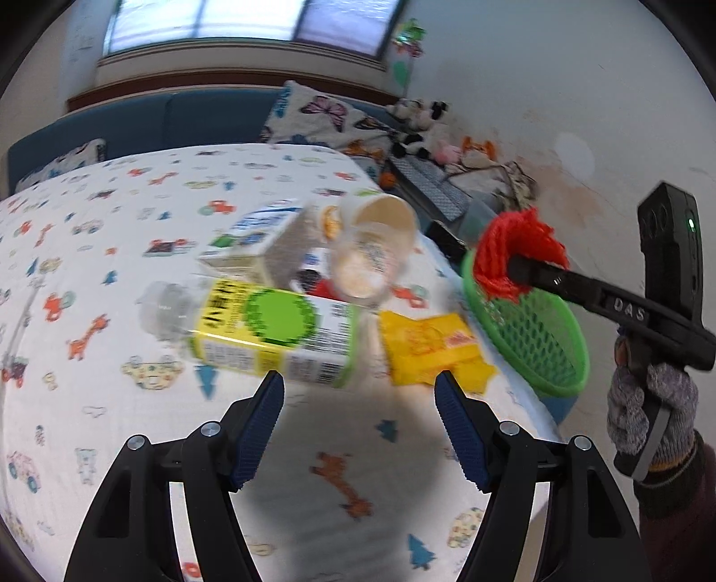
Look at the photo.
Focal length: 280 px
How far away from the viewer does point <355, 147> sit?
108.6 cm
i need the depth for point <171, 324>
16.0 cm
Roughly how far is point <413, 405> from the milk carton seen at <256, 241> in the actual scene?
17.1 cm
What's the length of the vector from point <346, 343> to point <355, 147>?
116.5 cm
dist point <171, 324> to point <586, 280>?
27.0 cm
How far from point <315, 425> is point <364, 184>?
40.4 cm
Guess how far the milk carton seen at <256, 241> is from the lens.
18.6 cm
